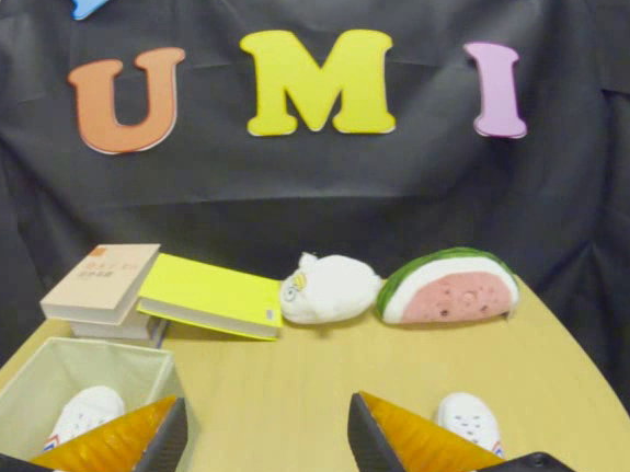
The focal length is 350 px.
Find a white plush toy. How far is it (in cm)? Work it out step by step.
Pixel: (333, 285)
Edges: (281, 288), (379, 288)
Size in pixels = 379 - 281 = 98 px
True size ≈ 18.9 cm
Distance = focal length * true size / size in pixels = 350 * 18.9 / 98 = 67.5 cm
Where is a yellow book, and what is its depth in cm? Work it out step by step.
Pixel: (197, 294)
Edges: (144, 281), (280, 313)
Size in pixels = sqrt((280 - 144)^2 + (313 - 281)^2) = 140 px
True size ≈ 25.8 cm
Distance = focal length * true size / size in pixels = 350 * 25.8 / 140 = 64.5 cm
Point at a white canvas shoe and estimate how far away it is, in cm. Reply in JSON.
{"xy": [465, 416], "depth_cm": 34.4}
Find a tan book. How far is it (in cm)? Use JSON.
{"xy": [94, 294], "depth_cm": 57.4}
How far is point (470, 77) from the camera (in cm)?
68.7
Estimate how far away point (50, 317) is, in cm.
55.6
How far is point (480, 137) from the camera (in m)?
0.752
